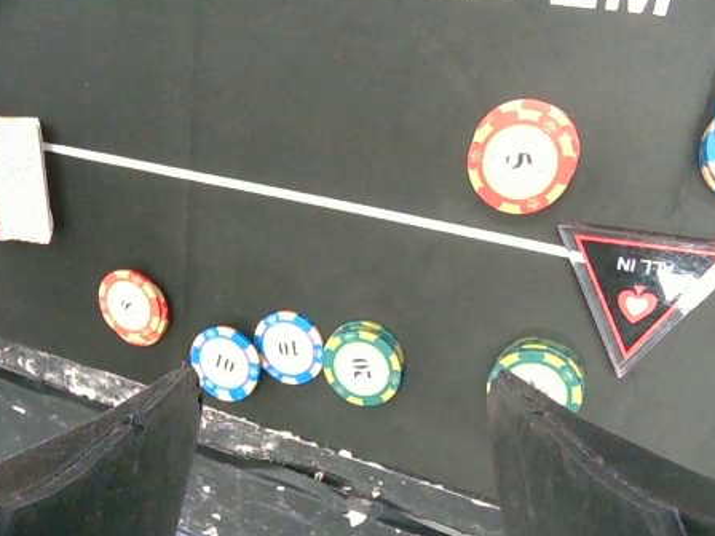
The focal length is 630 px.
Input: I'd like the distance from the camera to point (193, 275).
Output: 33.4 cm
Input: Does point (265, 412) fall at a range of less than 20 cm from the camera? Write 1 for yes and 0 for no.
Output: 0
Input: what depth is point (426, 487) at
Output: 32.4 cm
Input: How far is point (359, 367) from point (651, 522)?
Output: 23.9 cm
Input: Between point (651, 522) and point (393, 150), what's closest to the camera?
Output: Point (651, 522)
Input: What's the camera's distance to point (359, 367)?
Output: 30.4 cm
